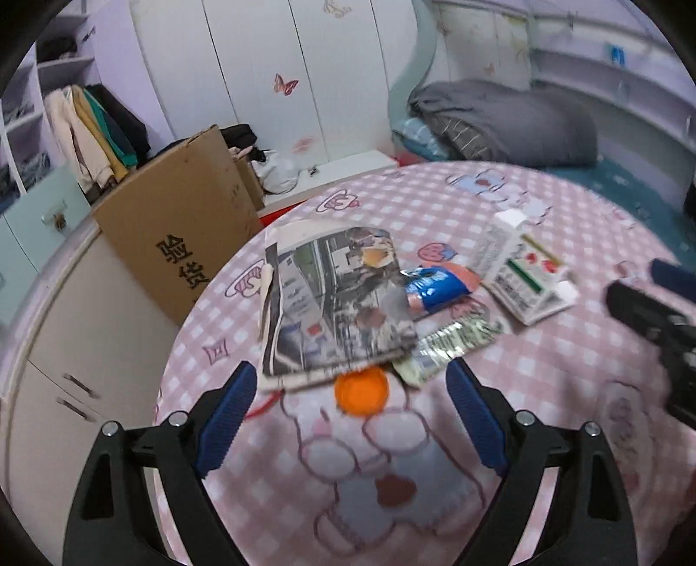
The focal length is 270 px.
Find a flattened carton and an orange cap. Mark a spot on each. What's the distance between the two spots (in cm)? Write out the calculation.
Flattened carton: pixel (522, 274), depth: about 14.5 cm
Orange cap: pixel (362, 389), depth: about 14.1 cm
Offset in the image plane: about 12.1 cm
Depth offset = 14.5 - 14.1 = 0.4 cm
Distance = sqrt(offset in the image plane^2 + depth offset^2) = sqrt(12.1^2 + 0.4^2) = 12.1 cm
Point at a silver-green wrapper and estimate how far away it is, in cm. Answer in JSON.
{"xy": [453, 344], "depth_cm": 14.8}
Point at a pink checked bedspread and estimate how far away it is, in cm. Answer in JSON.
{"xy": [544, 370], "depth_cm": 12.6}
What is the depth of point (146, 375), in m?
0.655
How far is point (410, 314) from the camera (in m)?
0.142
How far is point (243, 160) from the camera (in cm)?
94.0
